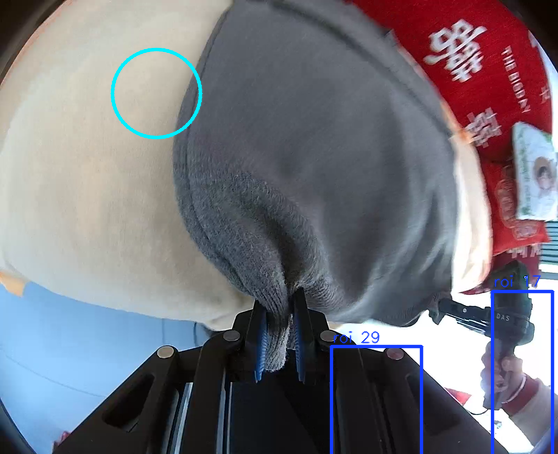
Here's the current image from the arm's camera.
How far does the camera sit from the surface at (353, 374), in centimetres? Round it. I'd estimate 6 cm.
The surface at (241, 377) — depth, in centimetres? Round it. That's 7 cm.
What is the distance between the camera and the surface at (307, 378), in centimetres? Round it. About 7 cm.
